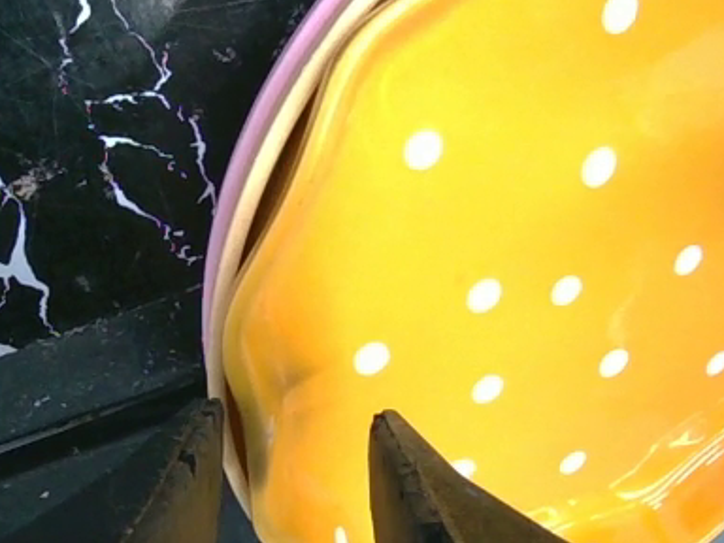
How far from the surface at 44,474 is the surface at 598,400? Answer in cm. approx. 14.3cm
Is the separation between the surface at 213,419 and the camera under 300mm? yes
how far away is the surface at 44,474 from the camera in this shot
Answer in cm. approx. 20.3cm
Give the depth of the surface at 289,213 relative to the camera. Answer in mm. approx. 139mm
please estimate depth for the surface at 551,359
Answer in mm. approx. 194mm
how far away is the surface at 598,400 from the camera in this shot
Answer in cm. approx. 20.8cm
